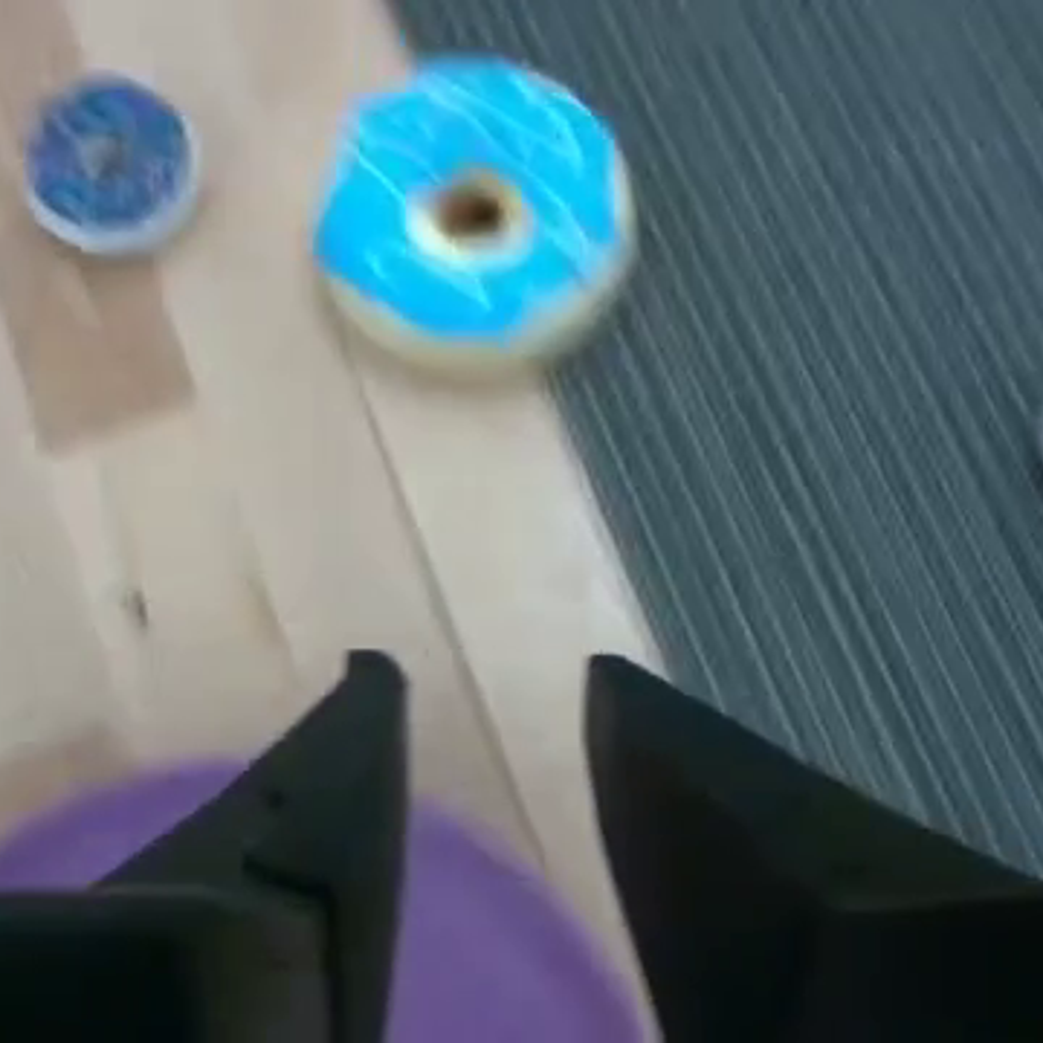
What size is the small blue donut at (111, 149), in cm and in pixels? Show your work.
Actual size ≈ 5.0 cm
Edge pixels: (112, 76), (112, 253)
Apparent size = 253 − 76 = 177 px
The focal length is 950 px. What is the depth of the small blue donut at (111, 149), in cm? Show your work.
Depth = focal length × actual size ÷ apparent size = 950 × 5.0 ÷ 177 = 26.8 cm
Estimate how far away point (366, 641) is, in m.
0.242
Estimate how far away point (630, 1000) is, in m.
0.214
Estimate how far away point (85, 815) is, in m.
0.214
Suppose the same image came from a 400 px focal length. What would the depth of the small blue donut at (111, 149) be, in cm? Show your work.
Depth = focal length × actual size ÷ apparent size = 400 × 5.0 ÷ 177 = 11.3 cm
